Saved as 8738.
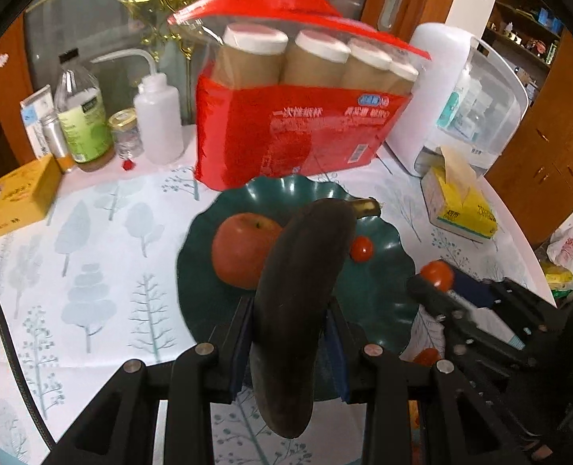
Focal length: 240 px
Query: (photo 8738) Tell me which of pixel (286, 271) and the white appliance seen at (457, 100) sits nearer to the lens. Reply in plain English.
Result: Pretty sure it's pixel (286, 271).
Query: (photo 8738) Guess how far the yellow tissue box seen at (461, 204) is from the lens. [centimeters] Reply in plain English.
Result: It's about 29.8 cm away.
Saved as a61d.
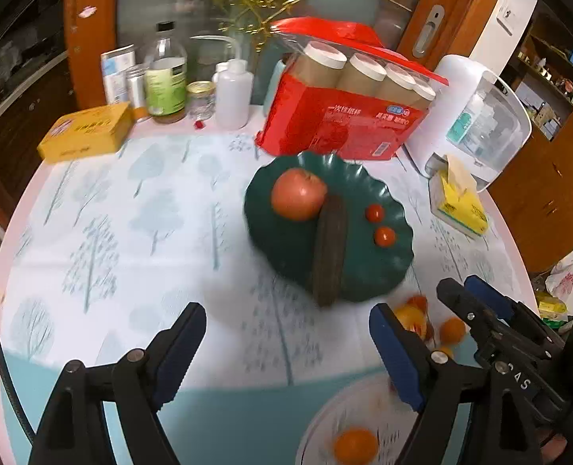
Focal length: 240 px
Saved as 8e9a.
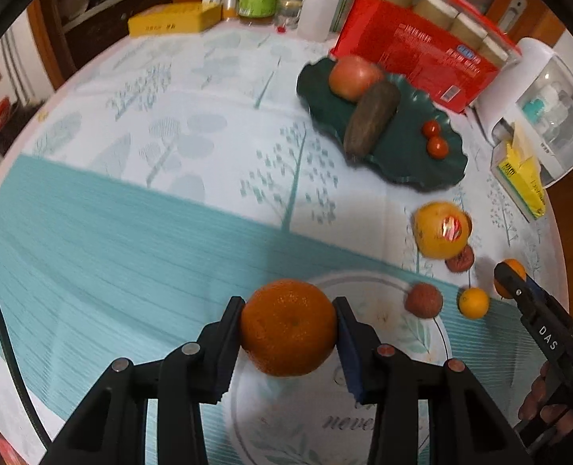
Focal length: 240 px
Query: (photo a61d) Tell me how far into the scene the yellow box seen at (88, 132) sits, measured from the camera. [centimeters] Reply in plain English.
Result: Roughly 28.2 cm from the viewpoint.
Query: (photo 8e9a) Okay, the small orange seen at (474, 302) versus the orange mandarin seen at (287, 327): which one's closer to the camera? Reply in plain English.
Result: The orange mandarin, I think.
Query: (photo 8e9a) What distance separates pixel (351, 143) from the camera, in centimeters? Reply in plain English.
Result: Somewhere near 19.3 cm.
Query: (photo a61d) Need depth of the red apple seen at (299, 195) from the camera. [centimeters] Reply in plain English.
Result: Somewhere near 28.0 cm.
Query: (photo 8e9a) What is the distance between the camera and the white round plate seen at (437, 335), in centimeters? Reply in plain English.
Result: Somewhere near 17.9 cm.
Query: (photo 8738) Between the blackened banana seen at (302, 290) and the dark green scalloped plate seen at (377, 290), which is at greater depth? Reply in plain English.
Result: the dark green scalloped plate
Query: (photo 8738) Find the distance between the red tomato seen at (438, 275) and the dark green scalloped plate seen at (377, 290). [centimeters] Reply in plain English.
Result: Estimated: 10.2 cm.
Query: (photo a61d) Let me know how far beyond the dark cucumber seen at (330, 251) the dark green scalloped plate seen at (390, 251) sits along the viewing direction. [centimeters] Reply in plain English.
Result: Around 8.7 cm deeper.
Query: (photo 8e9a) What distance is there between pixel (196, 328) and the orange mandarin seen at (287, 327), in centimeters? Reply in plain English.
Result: 9.4 cm
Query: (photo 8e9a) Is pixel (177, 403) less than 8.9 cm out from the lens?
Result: Yes
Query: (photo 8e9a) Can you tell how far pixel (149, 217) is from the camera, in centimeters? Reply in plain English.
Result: That's 17.7 cm.
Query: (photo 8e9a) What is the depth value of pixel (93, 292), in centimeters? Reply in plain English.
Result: 14.4 cm or so.
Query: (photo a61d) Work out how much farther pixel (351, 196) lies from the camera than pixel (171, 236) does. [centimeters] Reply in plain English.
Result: Around 9.6 cm, I think.
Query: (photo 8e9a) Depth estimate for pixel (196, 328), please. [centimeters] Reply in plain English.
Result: Its depth is about 15.2 cm.
